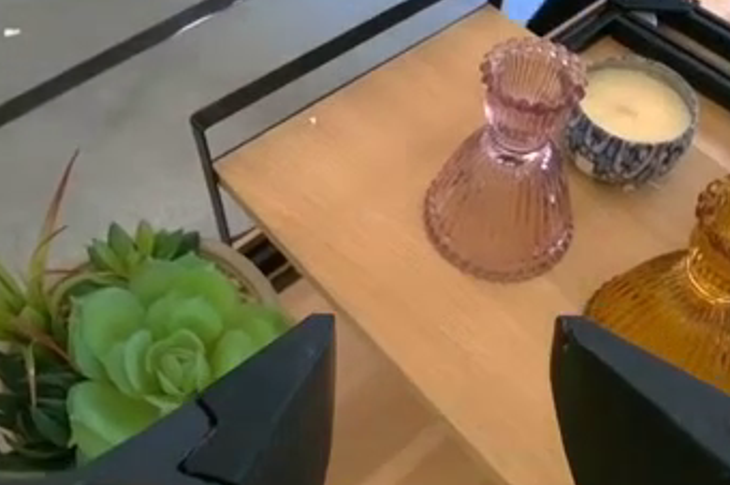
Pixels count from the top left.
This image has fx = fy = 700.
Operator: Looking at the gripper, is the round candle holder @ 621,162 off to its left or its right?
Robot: right
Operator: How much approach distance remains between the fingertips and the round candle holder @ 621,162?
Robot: about 21.7 centimetres
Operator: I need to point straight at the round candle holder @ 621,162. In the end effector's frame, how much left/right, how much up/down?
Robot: right: 10.2 centimetres, then down: 2.8 centimetres
